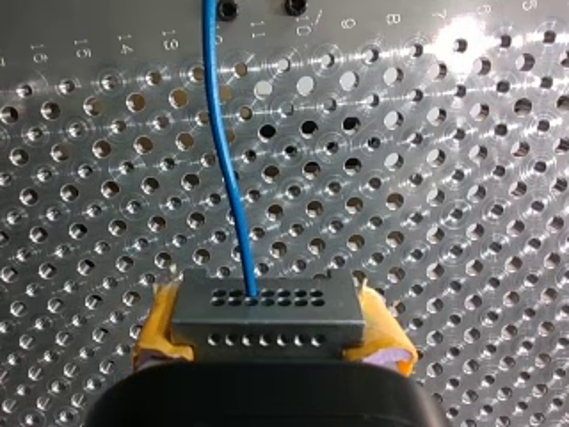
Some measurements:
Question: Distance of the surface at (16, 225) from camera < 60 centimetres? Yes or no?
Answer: Yes.

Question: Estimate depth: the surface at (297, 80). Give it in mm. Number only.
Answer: 250

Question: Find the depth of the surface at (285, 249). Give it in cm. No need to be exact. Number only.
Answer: 28

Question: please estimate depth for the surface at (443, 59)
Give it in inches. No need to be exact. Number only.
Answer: 10

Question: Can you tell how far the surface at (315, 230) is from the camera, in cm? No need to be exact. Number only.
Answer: 27

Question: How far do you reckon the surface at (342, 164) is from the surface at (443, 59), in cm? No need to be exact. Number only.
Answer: 7

